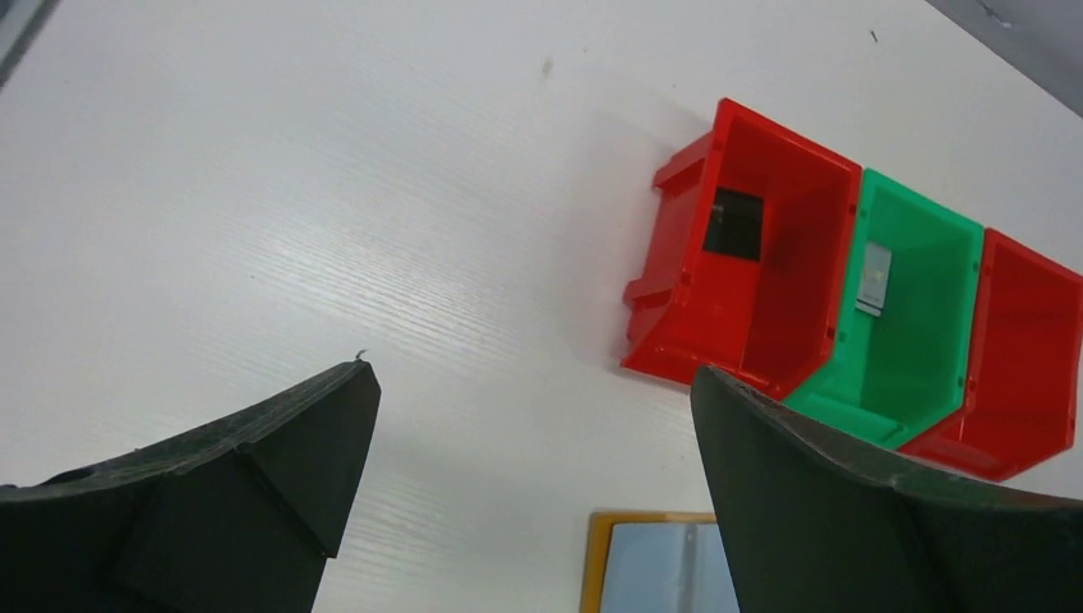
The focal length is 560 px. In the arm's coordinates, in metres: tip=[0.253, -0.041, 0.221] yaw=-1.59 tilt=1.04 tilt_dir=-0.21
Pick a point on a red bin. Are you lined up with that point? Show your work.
Red bin: at (731, 299)
Going straight down, the gripper lands at: (437, 376)
Error right in the picture: about 0.221 m
Error up in the picture: about 0.061 m
Picture right, in the arm's axes = (cos(yaw), sin(yaw)) = (cos(-1.59), sin(-1.59)) = (-0.019, -1.000)
Picture up, in the arm's axes = (-sin(yaw), cos(yaw)) = (1.000, -0.019)
Move = error right * picture right + error up * picture up = 0.221 * (-0.019, -1.000) + 0.061 * (1.000, -0.019) = (0.057, -0.222) m
Target = tip + move = (0.253, -0.041) + (0.057, -0.222) = (0.310, -0.263) m
Distance to move = sqrt(0.057^2 + (-0.222)^2) = 0.229 m
Lined up (within 0.02 m)? 0.229 >= 0.02, so no
